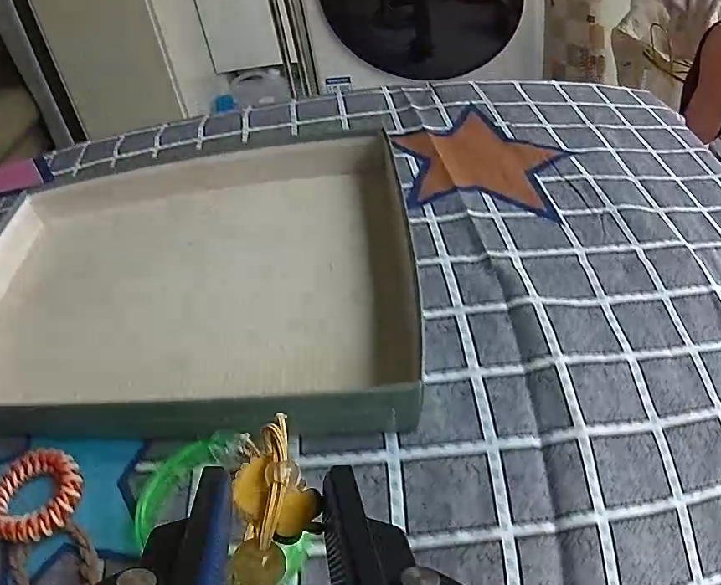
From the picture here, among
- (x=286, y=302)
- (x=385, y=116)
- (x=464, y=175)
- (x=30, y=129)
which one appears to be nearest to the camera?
(x=286, y=302)

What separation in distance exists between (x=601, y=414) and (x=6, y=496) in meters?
0.286

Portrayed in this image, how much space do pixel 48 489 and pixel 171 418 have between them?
79 millimetres

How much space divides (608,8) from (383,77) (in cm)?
67.6

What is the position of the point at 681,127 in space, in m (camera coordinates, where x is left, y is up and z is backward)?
(-0.308, 0.162, -0.402)

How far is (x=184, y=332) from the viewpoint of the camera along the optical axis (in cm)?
26.6

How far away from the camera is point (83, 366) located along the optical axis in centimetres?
25.4

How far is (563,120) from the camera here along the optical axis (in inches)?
16.10

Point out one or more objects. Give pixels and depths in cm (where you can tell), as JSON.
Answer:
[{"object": "yellow hair tie", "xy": [265, 501]}, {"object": "shallow grey-green tray", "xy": [197, 419], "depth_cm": 20.5}, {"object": "checked tablecloth", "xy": [623, 370], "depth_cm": 23.1}]

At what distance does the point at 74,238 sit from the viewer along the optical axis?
0.345 meters

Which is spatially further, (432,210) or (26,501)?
(432,210)

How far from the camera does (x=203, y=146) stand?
16.57 inches

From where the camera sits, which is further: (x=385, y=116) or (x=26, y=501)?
(x=385, y=116)

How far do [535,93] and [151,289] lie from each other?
0.377 m

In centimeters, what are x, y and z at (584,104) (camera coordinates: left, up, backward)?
(-21.4, 17.8, -42.8)

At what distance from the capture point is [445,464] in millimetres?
206

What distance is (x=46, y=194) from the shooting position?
1.155ft

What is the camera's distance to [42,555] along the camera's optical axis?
17.8 cm
